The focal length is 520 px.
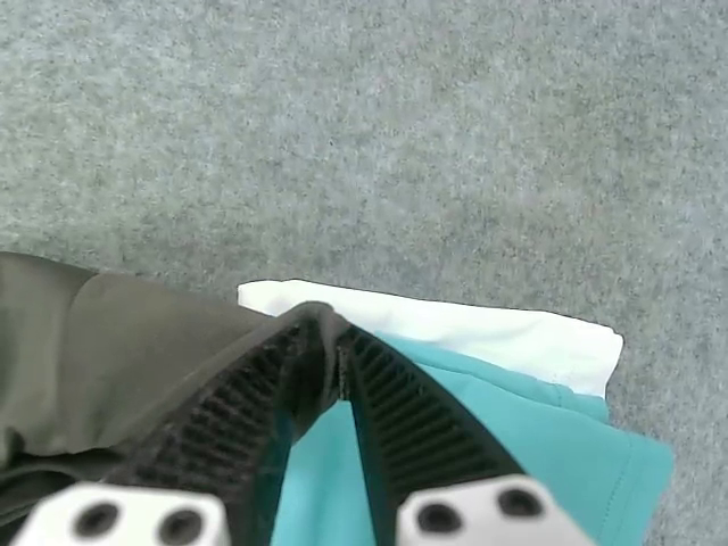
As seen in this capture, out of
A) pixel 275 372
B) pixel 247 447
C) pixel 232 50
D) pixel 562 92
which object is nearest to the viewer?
pixel 247 447

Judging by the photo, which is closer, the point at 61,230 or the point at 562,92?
the point at 61,230

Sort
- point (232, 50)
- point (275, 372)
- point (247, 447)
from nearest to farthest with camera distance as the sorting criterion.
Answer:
point (247, 447) < point (275, 372) < point (232, 50)

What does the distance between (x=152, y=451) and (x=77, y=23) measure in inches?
8.75

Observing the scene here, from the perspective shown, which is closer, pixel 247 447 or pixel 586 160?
pixel 247 447

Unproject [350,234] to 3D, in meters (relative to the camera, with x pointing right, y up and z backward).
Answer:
(-0.003, 0.015, -0.249)

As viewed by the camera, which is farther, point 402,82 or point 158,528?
point 402,82

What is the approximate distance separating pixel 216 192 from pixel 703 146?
0.873ft

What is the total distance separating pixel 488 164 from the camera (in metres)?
0.27

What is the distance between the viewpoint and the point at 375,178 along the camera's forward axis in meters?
0.25

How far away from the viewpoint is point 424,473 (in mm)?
86

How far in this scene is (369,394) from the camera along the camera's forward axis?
0.11m

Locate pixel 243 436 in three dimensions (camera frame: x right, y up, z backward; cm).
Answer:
(-2.1, -3.0, -9.3)

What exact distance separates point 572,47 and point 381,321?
0.600ft

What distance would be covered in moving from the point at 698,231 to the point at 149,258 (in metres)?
0.29

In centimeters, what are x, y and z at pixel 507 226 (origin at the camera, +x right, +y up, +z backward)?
(7.7, 2.1, -26.5)

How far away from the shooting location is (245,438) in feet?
0.30

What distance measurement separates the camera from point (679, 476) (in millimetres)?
273

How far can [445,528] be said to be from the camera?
0.248ft

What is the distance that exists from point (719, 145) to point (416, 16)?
7.34 inches

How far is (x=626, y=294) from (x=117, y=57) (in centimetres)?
27.6

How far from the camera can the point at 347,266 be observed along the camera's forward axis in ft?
0.81

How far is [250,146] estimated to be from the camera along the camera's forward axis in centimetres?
24.3
